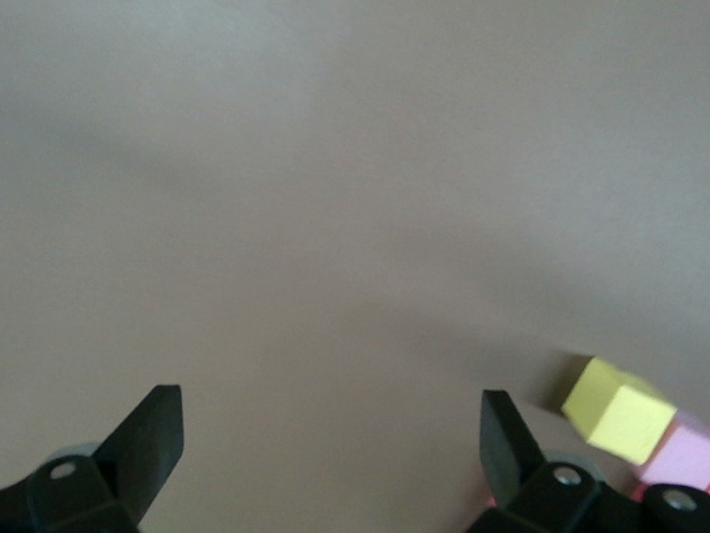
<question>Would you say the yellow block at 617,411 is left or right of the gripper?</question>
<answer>Right</answer>
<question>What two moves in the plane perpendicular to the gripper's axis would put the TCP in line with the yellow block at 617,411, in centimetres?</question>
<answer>23.7 centimetres to the right / 13.1 centimetres down</answer>
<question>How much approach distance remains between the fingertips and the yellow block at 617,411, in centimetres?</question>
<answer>27.8 centimetres</answer>
